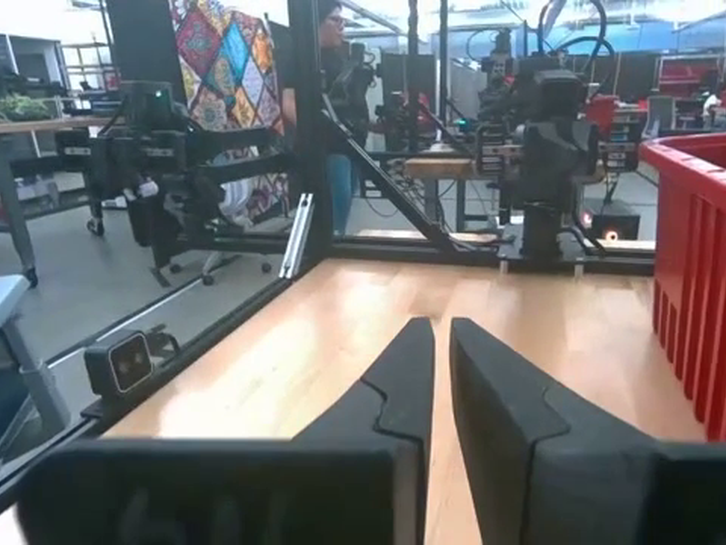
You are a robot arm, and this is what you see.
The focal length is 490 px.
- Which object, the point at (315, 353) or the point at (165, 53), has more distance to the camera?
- The point at (165, 53).
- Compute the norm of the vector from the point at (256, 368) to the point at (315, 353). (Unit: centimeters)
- About 6.2 centimeters.
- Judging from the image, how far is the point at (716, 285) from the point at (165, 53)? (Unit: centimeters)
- About 343.2 centimeters.
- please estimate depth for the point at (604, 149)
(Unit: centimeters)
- About 55.7 centimeters.
